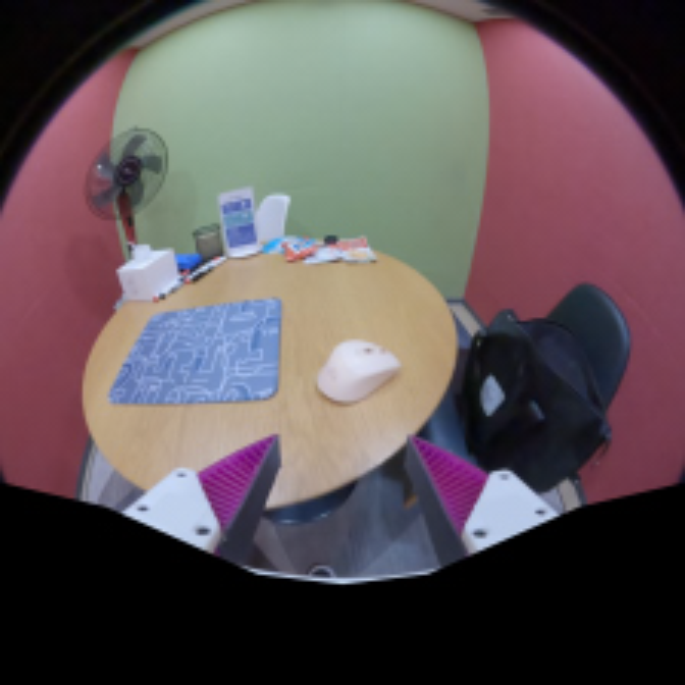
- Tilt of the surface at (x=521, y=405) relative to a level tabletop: 74 degrees
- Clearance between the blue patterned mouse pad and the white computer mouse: 2.4 in
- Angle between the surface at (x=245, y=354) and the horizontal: 1 degree
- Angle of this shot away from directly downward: 50 degrees
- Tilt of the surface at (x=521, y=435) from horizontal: 86 degrees
